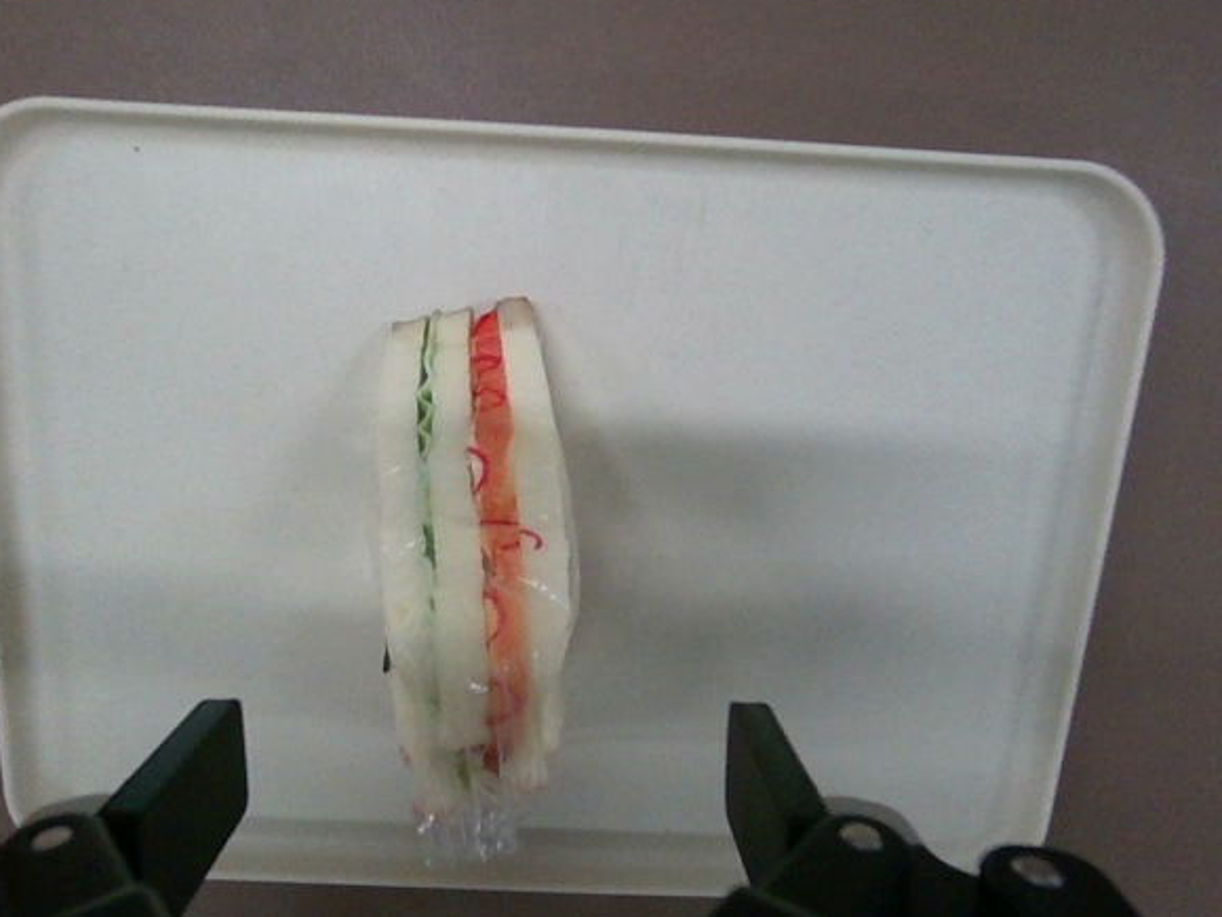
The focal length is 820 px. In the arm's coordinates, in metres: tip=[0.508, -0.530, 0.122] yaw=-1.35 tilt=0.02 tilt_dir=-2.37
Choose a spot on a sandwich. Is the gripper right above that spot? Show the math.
Sandwich: at (475, 570)
Where the gripper would land: (504, 610)
Gap right in the image ≈ -0.008 m
Gap up in the image ≈ 0.010 m
Image right, in the arm's axes = (cos(yaw), sin(yaw)) = (cos(-1.35), sin(-1.35)) = (0.219, -0.976)
Image up, in the arm's axes = (-sin(yaw), cos(yaw)) = (0.976, 0.219)
Move = gap right · image right + gap up · image up = -0.008 · (0.219, -0.976) + 0.010 · (0.976, 0.219) = (0.008, 0.010) m
Target = tip + move = (0.508, -0.530) + (0.008, 0.010) = (0.516, -0.520) m
Length of the move = √(0.008² + 0.010²) = 0.013 m
Lined up (within 0.02 m)? 0.013 < 0.02, so yes
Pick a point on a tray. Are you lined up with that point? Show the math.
Tray: at (1054, 357)
Where the gripper would land: (504, 610)
Gap right in the image ≈ 0.181 m
Gap up in the image ≈ 0.060 m
Image right, in the arm's axes = (cos(yaw), sin(yaw)) = (cos(-1.35), sin(-1.35)) = (0.219, -0.976)
Image up, in the arm's axes = (-sin(yaw), cos(yaw)) = (0.976, 0.219)
Move = gap right · image right + gap up · image up = 0.181 · (0.219, -0.976) + 0.060 · (0.976, 0.219) = (0.098, -0.164) m
Target = tip + move = (0.508, -0.530) + (0.098, -0.164) = (0.606, -0.694) m
Length of the move = √(0.098² + (-0.164)²) = 0.191 m
Lined up (within 0.02 m)? 0.191 ≥ 0.02, so no
